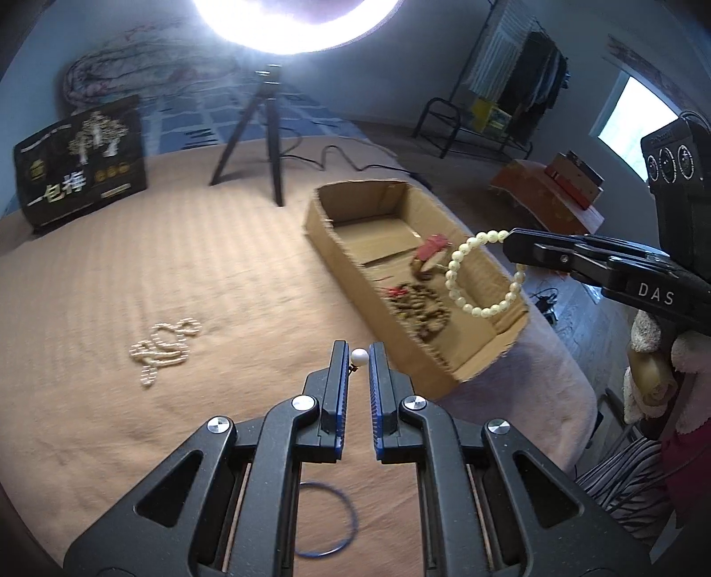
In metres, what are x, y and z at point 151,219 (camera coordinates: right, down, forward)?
(-0.273, -0.081, 0.284)

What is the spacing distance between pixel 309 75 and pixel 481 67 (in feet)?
3.773

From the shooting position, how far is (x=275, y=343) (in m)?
0.240

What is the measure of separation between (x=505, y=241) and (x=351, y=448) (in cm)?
19.5

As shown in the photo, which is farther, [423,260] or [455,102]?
[455,102]

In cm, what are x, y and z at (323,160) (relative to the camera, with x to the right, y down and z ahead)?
(-6.3, -23.0, 49.1)

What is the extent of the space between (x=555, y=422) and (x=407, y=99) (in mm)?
2208

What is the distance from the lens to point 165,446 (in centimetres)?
14.7

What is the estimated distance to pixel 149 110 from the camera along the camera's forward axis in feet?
1.751

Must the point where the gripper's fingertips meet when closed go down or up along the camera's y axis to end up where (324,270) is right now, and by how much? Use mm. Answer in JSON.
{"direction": "up", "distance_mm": 46}

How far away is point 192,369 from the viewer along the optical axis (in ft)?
0.647

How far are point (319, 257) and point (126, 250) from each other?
24.7 cm

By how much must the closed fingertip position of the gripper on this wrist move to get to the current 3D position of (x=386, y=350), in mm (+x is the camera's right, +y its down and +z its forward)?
(30, 35, 132)

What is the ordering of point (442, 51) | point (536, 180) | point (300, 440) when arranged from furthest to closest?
point (442, 51) > point (536, 180) > point (300, 440)

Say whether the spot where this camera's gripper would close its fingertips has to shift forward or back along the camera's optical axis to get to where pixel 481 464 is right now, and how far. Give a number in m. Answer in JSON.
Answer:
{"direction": "back", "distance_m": 0.072}

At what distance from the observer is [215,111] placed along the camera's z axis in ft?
1.962

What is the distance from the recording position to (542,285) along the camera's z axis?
107.8 cm

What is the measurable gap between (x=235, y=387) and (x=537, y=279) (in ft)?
4.326

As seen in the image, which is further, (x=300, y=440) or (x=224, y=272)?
(x=224, y=272)

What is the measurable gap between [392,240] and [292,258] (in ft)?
0.459

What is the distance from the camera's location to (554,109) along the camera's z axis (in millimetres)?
1914

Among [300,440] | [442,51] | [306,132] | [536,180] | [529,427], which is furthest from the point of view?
[442,51]

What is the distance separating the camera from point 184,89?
2.201ft

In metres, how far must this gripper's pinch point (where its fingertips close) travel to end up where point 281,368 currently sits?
0.124

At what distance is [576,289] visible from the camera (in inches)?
47.30

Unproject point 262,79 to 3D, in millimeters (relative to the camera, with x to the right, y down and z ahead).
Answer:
(-122, -260, 269)

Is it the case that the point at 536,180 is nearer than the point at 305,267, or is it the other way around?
the point at 305,267
